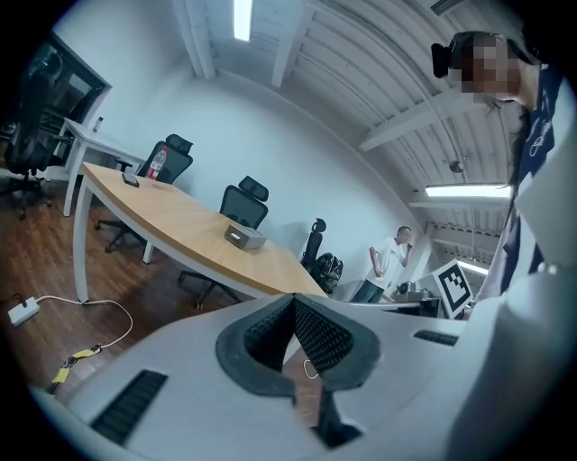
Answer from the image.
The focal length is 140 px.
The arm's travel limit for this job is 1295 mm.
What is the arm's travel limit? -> 1295 mm
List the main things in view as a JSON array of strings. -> ["wooden table", "office chairs", "bottle", "phone", "small box", "people", "black and white square marker", "ceiling lights", "power strip", "cable", "gripper"]
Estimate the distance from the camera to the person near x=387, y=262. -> Maybe 1.68 m.
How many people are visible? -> Two people
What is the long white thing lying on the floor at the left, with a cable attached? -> It looks like a white power strip.
